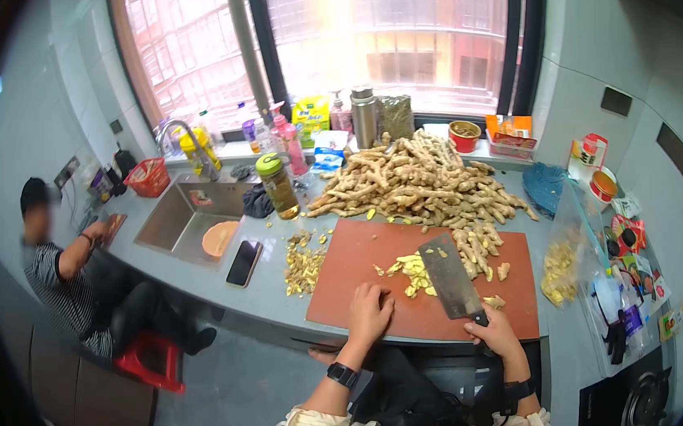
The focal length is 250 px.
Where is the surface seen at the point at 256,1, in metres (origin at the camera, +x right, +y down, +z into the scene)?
(-0.312, -0.715, 0.597)

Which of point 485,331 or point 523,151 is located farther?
point 523,151

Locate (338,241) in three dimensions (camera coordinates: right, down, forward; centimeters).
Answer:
(-0.8, 7.4, 66.3)

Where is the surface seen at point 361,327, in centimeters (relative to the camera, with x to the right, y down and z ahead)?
(3.5, 22.3, 45.3)

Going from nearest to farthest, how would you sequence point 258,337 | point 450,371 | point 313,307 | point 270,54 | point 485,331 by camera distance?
point 485,331 → point 313,307 → point 270,54 → point 450,371 → point 258,337

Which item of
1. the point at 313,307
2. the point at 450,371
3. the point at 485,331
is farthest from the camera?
the point at 450,371

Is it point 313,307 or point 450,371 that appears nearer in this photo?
point 313,307

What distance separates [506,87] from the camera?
662mm

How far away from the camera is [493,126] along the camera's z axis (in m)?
0.754

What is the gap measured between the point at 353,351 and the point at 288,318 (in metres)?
0.189

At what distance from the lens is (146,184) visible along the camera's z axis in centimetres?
91.3

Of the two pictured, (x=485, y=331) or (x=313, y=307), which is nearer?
(x=485, y=331)

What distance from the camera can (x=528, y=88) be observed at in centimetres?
63.3

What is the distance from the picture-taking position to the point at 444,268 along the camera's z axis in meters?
0.469

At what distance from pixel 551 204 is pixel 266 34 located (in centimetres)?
114.0

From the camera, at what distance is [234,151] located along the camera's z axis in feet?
3.451

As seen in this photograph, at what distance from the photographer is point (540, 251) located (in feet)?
1.661

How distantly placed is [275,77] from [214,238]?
0.707 m

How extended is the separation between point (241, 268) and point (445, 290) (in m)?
0.530

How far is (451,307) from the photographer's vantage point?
0.460m

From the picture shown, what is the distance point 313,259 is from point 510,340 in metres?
0.500

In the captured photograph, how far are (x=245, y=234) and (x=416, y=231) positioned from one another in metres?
0.504

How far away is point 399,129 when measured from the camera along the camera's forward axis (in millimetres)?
833
